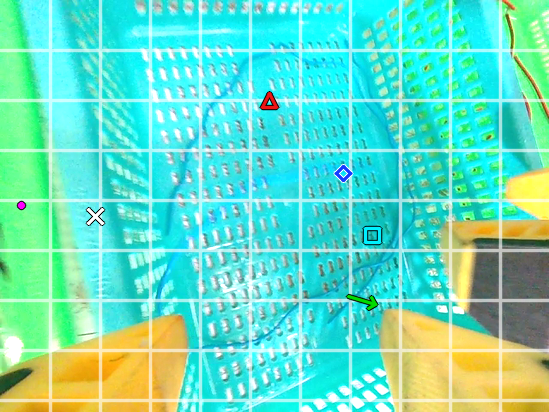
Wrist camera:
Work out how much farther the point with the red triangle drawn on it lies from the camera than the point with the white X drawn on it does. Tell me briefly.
Something like 5.4 in.
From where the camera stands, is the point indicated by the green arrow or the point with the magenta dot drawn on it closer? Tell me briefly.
The point with the magenta dot drawn on it, it seems.
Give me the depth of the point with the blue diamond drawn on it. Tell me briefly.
10.9 in.
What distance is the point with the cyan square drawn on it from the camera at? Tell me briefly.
Roughly 11.1 in from the viewpoint.
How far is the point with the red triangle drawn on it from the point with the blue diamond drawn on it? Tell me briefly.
approx 3.3 in
